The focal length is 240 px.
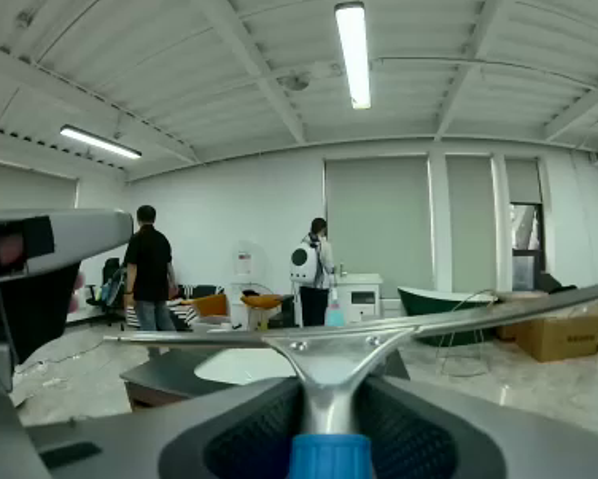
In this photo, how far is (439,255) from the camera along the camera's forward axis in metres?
2.883

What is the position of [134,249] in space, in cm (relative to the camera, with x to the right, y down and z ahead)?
(-138.7, 6.0, 186.1)

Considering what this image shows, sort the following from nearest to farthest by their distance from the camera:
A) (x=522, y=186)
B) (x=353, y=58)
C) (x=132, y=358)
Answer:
(x=353, y=58)
(x=132, y=358)
(x=522, y=186)

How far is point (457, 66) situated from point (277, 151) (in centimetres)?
268.3

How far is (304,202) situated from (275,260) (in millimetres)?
943

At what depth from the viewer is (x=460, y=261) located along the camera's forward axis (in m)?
2.858

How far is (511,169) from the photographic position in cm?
272.4

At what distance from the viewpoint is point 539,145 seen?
244.4 cm

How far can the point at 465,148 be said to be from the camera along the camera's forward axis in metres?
2.868

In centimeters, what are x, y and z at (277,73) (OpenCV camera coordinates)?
(-22.3, -147.6, 195.5)

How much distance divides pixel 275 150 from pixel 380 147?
5.253 feet

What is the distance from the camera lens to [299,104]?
271.7 cm

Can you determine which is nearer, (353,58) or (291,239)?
(353,58)

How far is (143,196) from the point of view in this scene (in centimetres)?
446.6

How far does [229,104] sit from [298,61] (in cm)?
106.6

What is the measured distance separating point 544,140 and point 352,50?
123.39 inches

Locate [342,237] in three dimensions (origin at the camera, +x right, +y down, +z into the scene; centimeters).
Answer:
(62.5, -2.7, 340.9)

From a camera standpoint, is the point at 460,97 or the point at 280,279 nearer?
the point at 460,97

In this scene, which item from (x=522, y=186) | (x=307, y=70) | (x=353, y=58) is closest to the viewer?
(x=353, y=58)

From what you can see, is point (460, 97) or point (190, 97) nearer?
point (460, 97)

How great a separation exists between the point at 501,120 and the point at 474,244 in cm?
178.1

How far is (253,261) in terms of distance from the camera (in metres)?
3.630

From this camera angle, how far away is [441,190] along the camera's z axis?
9.675 ft
